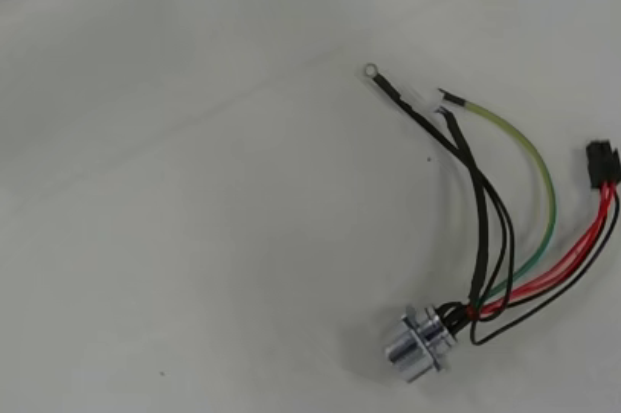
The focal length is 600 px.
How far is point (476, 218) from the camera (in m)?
0.33
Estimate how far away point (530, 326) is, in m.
0.31
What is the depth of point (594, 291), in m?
0.32
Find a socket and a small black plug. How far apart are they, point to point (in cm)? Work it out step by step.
Socket: pixel (415, 348), depth ≈ 28.9 cm
Small black plug: pixel (603, 163), depth ≈ 33.6 cm
Gap in the image plane ≈ 14.2 cm
Depth gap = 33.6 - 28.9 = 4.7 cm
Distance = sqrt(gap in the image plane^2 + depth gap^2) = sqrt(14.2^2 + 4.7^2) = 15.0 cm
